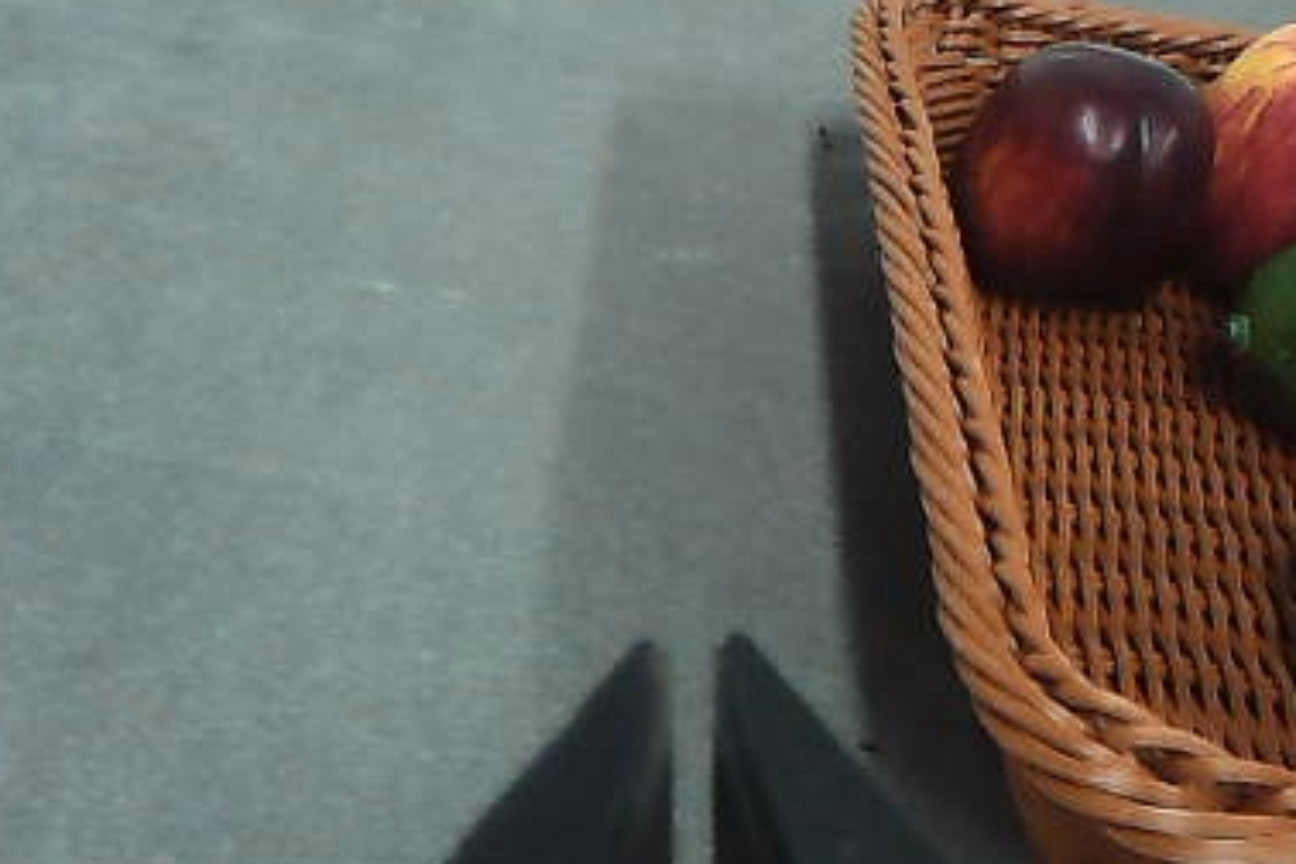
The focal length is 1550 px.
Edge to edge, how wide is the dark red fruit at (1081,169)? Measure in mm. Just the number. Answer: 60
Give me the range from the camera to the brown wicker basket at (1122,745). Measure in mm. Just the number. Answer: 203
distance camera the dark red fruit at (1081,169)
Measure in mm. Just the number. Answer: 366
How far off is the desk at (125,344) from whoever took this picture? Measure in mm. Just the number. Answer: 326
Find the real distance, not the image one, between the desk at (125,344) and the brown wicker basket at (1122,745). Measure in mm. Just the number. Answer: 219
